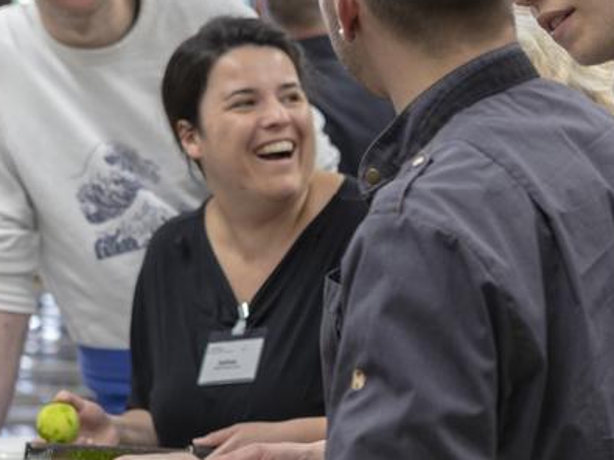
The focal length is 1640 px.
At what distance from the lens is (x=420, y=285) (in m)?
1.22

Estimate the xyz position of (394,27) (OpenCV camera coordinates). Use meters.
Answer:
(0.07, -0.17, 1.40)

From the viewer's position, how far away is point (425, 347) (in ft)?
3.97

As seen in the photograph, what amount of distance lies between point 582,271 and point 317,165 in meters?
2.05

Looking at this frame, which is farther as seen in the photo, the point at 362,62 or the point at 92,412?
the point at 92,412

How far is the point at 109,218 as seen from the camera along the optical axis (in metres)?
3.18

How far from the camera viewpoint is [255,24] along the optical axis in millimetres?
2976

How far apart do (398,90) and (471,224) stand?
218 millimetres

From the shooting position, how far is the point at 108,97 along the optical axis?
323 cm

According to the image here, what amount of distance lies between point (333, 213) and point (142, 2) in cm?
71

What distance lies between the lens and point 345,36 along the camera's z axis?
144cm

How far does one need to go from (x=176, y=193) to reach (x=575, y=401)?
6.61 feet

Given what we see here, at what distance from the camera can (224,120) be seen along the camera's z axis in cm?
288

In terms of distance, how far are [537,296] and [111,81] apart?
207 cm

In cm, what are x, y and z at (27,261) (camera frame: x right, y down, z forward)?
(-54, 6, 322)

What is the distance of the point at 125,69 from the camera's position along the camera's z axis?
3248mm

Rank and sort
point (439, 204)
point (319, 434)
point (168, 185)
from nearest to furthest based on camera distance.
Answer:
point (439, 204), point (319, 434), point (168, 185)

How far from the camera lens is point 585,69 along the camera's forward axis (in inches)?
100

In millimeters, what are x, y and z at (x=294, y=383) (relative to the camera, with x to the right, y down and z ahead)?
(-21, 255, 2738)

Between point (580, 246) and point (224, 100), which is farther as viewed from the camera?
point (224, 100)

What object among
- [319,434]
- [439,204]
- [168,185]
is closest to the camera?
[439,204]

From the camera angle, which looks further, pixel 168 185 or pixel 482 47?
pixel 168 185

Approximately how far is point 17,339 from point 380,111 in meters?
0.99
